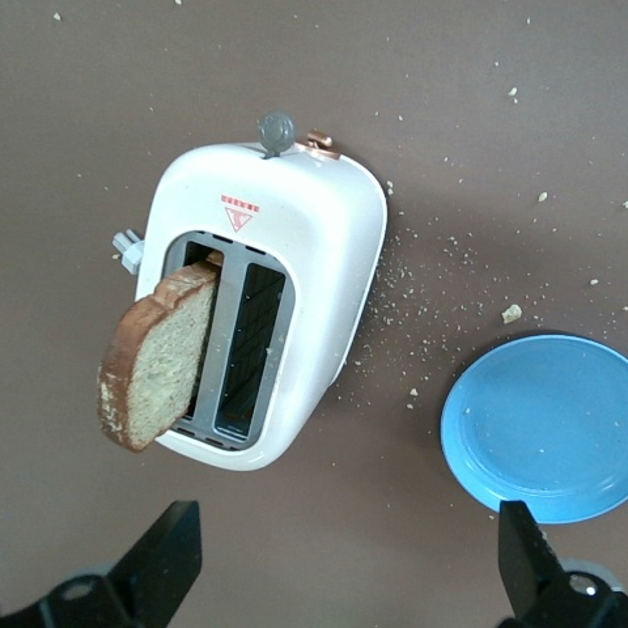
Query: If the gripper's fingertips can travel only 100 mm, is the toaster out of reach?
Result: Yes
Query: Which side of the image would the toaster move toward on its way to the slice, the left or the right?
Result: Left
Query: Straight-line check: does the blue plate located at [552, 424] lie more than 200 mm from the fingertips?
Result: Yes
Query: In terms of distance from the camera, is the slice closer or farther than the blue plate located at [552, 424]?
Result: Closer
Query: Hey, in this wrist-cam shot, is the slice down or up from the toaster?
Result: Down
